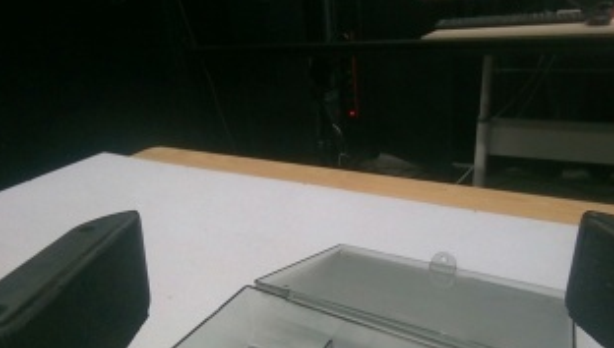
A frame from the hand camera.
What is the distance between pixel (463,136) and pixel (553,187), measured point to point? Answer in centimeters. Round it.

45 cm

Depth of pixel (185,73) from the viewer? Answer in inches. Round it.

57 in

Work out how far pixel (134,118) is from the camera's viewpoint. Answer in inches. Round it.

50 in

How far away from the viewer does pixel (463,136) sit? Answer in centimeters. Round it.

194 cm

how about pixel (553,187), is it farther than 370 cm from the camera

No

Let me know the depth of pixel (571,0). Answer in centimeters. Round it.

137 cm

